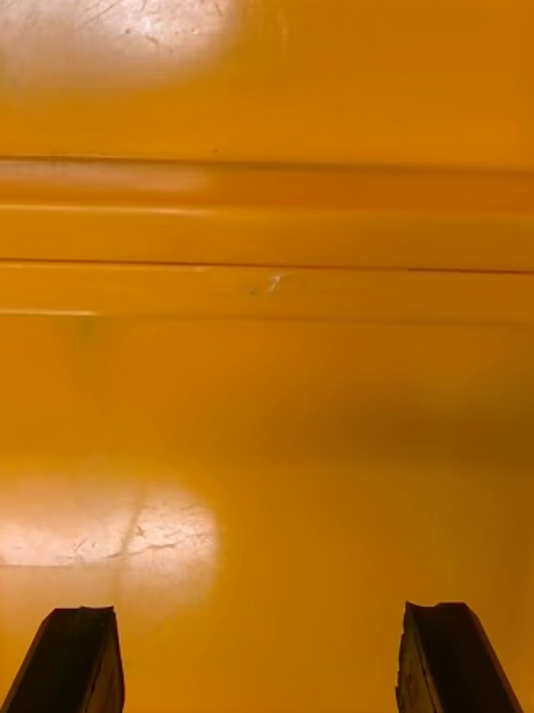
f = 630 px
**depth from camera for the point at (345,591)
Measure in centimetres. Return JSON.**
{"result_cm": 28.6}

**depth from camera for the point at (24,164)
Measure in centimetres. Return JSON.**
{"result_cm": 20.9}

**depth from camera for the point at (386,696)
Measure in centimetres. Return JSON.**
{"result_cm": 31.0}

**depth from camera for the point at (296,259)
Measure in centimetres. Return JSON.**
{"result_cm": 16.3}

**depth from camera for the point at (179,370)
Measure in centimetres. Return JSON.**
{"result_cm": 24.3}

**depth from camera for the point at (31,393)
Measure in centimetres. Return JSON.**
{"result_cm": 24.6}

